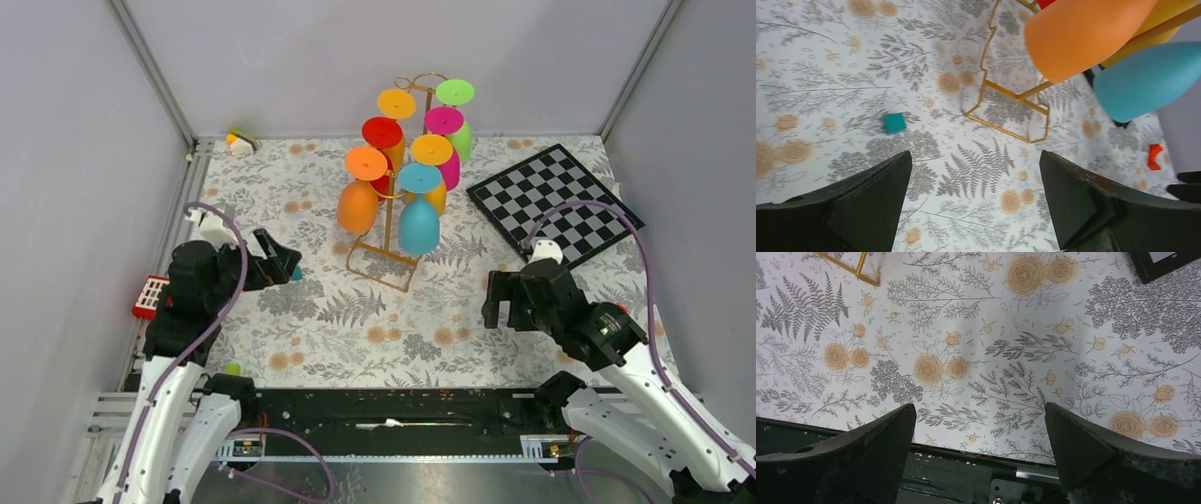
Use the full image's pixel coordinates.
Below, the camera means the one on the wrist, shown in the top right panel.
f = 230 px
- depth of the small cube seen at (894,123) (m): 0.318
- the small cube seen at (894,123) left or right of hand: left
